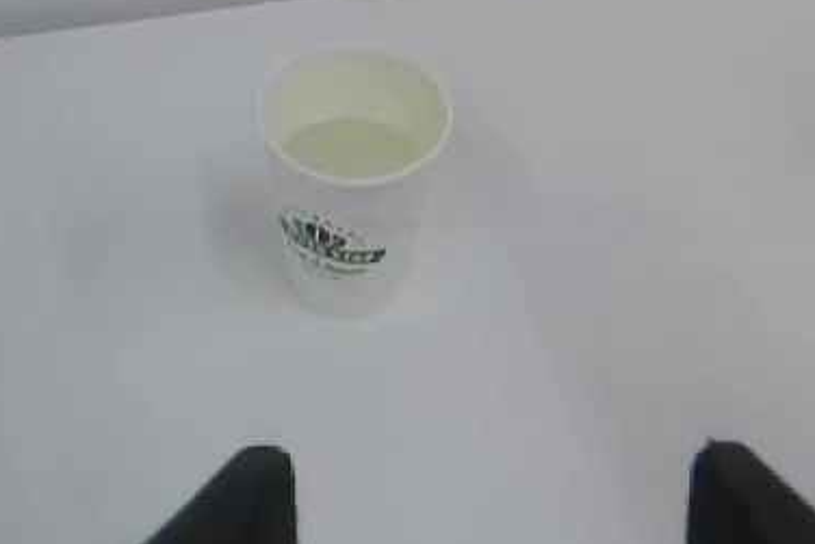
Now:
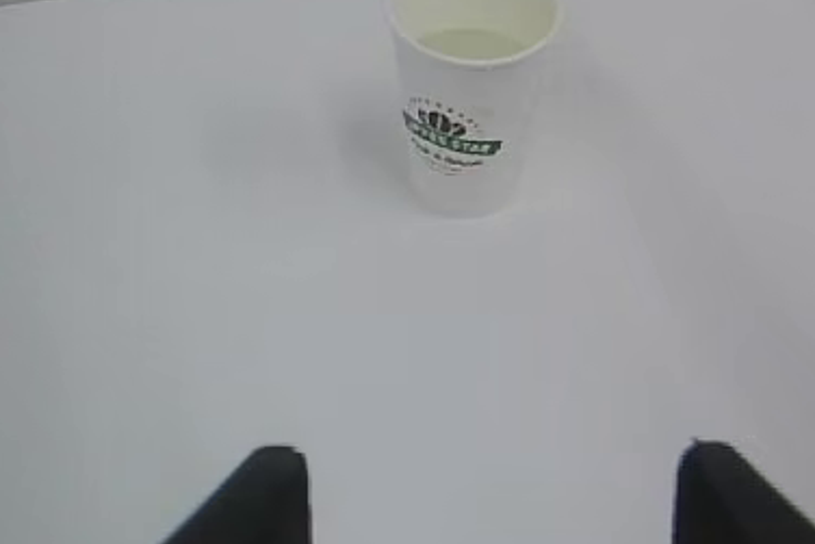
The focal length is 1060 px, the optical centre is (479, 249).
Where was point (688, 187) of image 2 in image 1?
[586, 282]
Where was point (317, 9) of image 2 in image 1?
[196, 67]
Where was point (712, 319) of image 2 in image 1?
[606, 439]
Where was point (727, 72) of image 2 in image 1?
[631, 147]
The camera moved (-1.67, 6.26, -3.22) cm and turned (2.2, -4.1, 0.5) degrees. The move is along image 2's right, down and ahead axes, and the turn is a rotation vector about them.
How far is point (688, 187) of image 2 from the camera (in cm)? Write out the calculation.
In image 1: (586, 282)
Lens distortion: small
Without the rotation = (586, 282) rotated by (-2.2, 4.1, -0.5) degrees = (664, 322)
Shift in y = 322 - 187 = 135 px
Pixels from centre = 322 - 249 = 73 px
Depth = (focal length * move down - pixels from centre * move ahead) / shift = (1060 * 6.26 - 73 * (-3.22)) / 135 = (6635.6 - (-235.06)) / 135 = 6870.66 / 135 = 50.9 cm
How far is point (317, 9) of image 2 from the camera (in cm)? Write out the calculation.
In image 1: (196, 67)
Lens distortion: small
Without the rotation = (196, 67) rotated by (-2.2, 4.1, -0.5) degrees = (276, 113)
Shift in y = 113 - 9 = 104 px
Pixels from centre = 113 - 249 = -136 px
Depth = (focal length * move down - pixels from centre * move ahead) / shift = (1060 * 6.26 - (-136) * (-3.22)) / 104 = (6635.6 - 437.92) / 104 = 6197.68 / 104 = 59.6 cm
